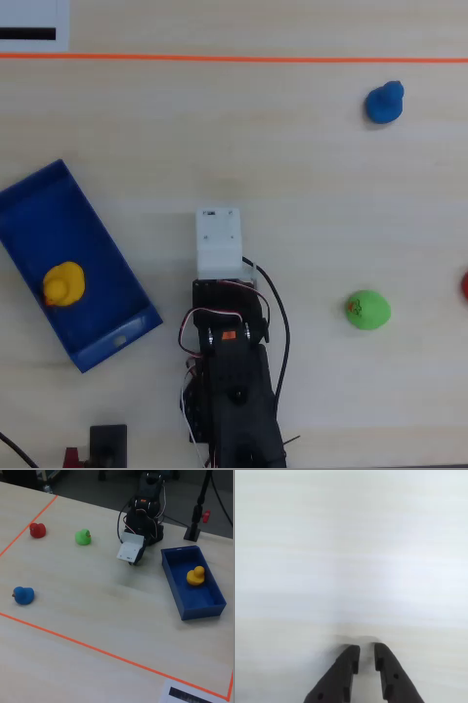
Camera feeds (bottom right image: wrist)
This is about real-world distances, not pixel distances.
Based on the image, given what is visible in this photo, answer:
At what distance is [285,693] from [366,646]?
0.065 meters

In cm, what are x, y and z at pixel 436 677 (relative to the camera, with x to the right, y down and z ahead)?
(5.6, 6.0, 11.0)

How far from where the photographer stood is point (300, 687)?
0.363ft

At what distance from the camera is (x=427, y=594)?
111 millimetres

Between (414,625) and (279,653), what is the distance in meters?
0.092

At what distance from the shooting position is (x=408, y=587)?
0.111 m

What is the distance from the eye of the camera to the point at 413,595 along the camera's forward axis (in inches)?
4.37

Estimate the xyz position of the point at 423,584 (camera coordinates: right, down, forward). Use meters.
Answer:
(0.046, -0.001, 0.110)

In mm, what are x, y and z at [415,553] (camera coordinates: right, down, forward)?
(40, -21, 110)

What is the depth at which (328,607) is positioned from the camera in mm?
110

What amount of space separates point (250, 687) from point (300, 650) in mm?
44

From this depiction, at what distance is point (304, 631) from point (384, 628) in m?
0.053

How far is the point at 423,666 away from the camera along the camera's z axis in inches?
4.35

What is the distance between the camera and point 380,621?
110mm

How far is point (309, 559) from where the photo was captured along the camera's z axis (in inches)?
4.32

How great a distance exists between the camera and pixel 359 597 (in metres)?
0.111

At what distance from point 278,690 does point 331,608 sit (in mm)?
68

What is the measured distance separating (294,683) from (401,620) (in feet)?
0.277
